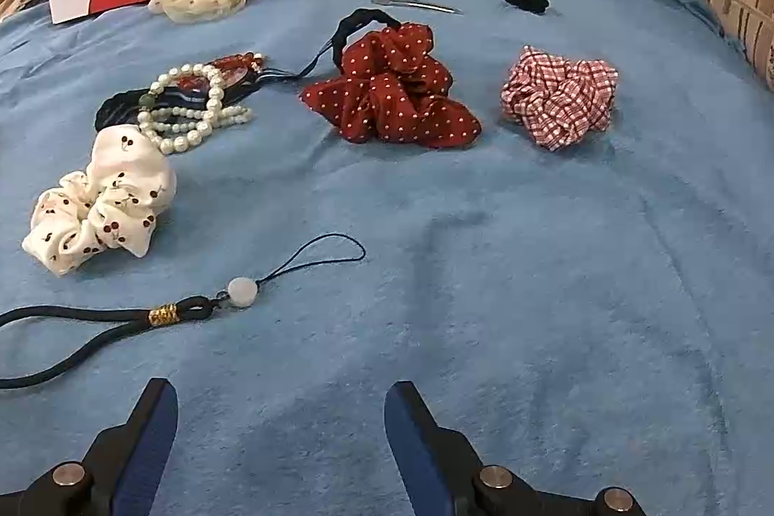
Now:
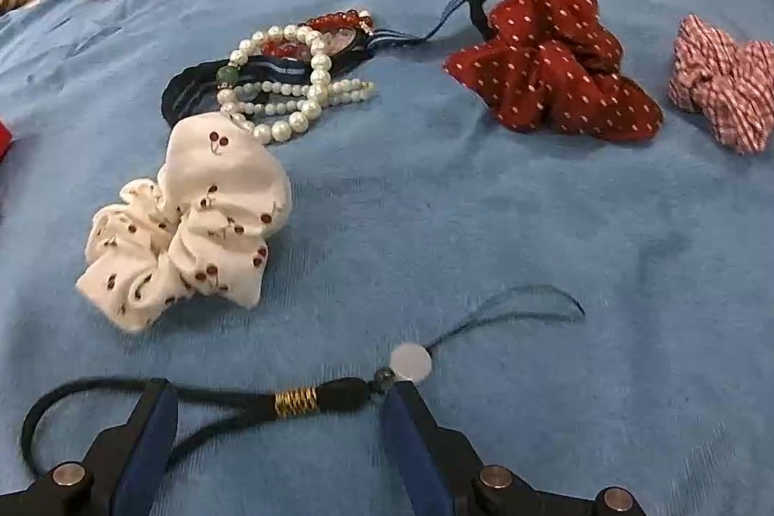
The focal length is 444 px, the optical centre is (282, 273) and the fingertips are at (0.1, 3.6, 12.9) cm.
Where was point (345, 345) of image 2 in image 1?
[204, 285]
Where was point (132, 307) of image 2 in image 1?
[61, 255]
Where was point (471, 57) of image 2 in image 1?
[319, 87]
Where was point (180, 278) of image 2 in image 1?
[95, 234]
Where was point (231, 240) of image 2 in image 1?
[130, 208]
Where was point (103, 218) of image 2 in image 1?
[45, 196]
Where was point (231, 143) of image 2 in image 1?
[135, 144]
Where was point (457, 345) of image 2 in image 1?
[279, 282]
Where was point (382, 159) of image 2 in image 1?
[250, 164]
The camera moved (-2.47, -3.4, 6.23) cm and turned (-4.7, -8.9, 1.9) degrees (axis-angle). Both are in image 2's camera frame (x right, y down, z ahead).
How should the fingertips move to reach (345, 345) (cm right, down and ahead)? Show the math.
Same point in image 1: (204, 285)
Lens distortion: small
Corrected for the turn = (204, 285) rotated by (4.7, 8.9, -1.9) degrees = (274, 250)
Parallax in y = 250 − 345 = -95 px
Pixels from centre = 250 − 273 = -23 px
Depth = (focal length × move down − pixels from centre × move ahead) ÷ parallax = (444 × (-3.4) − (-23) × 6.23) ÷ (-95) = (-1509.6 − (-143.29)) ÷ (-95) = -1366.31 ÷ (-95) = 14.4 cm
Right of the camera = (x − centre x) × depth ÷ focal length = (345 − 282) × 14.4 ÷ 444 = 2.0 cm
Down from the camera = (y − centre y) × depth ÷ focal length = (345 − 273) × 14.4 ÷ 444 = 2.3 cm
Offset = (right, down, depth) − fingertips = (2.0, 2.3, 14.4) − (0.1, 3.6, 12.9) = (1.9, -1.3, 1.5) cm
Between the fingers? no
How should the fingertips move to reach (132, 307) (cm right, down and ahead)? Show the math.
Same point in image 1: (61, 255)
Lens distortion: large, but it has little effect on this depth
Corrected for the turn = (61, 255) rotated by (4.7, 8.9, -1.9) degrees = (139, 226)
Parallax in y = 226 − 307 = -81 px
Pixels from centre = 226 − 273 = -47 px
Depth = (focal length × move down − pixels from centre × move ahead) ÷ parallax = (444 × (-3.4) − (-47) × 6.23) ÷ (-81) = (-1509.6 − (-292.81)) ÷ (-81) = -1216.79 ÷ (-81) = 15.0 cm
Right of the camera ≈ -5.3 cm
Down from the camera ≈ 1.2 cm
Offset = (right, down, depth) − fingertips = (-5.3, 1.2, 15.0) − (0.1, 3.6, 12.9) = (-5.4, -2.4, 2.1) cm
Between the fingers? no
